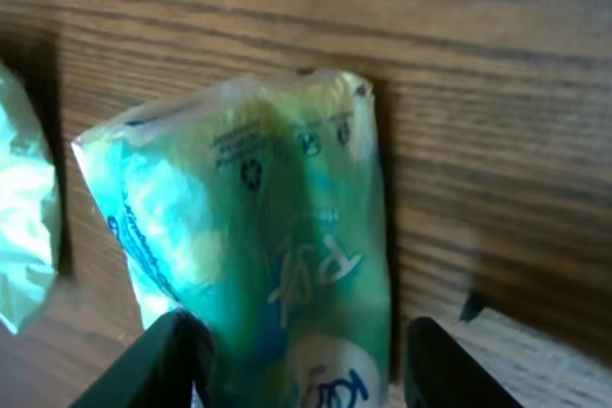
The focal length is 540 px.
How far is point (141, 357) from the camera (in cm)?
7.6
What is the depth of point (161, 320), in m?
0.085
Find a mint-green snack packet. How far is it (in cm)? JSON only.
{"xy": [234, 174], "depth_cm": 8.0}
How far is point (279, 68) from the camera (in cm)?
12.3
